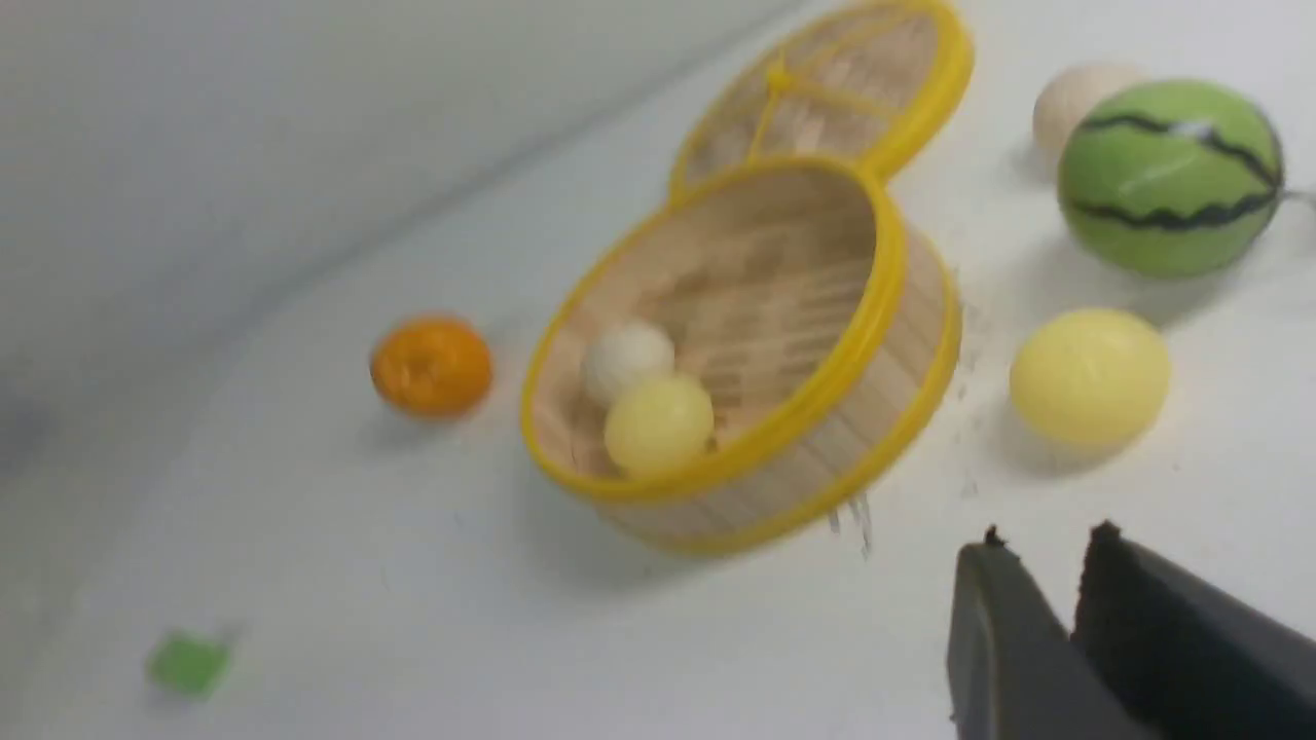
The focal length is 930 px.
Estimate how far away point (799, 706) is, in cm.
34.9
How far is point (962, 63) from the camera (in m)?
0.49
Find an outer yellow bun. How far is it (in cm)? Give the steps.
Location: (1090, 373)
Edge pixels: (1066, 443), (1114, 311)
Span in pixels = sqrt((1114 - 1066)**2 + (443 - 311)**2) = 140 px
Physical span ~ 4.9 cm
Distance = focal length * physical span / span in pixels = 930 * 4.9 / 140 = 32.5 cm
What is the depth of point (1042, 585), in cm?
32.4
